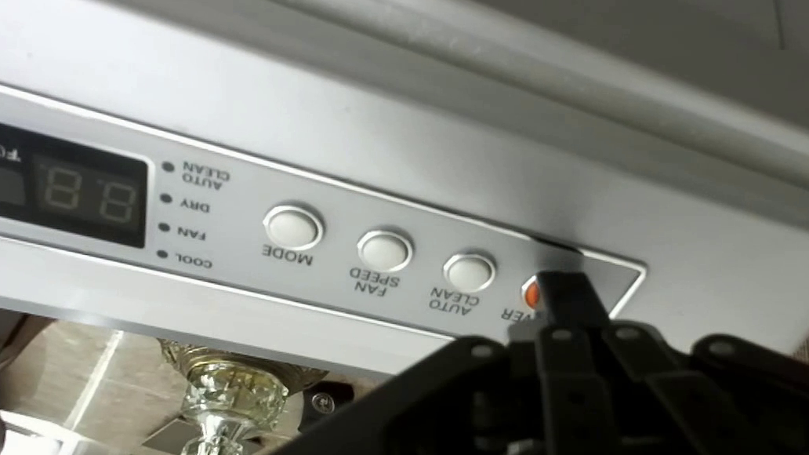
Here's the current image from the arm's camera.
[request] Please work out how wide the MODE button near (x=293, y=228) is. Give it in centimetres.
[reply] Somewhere near 1.6 centimetres.
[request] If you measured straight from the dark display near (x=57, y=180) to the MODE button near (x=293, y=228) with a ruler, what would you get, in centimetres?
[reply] roughly 5.8 centimetres
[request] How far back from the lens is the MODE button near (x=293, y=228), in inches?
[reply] Somewhere near 6.1 inches.
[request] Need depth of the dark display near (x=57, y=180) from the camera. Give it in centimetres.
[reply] I'd say 14.4 centimetres.
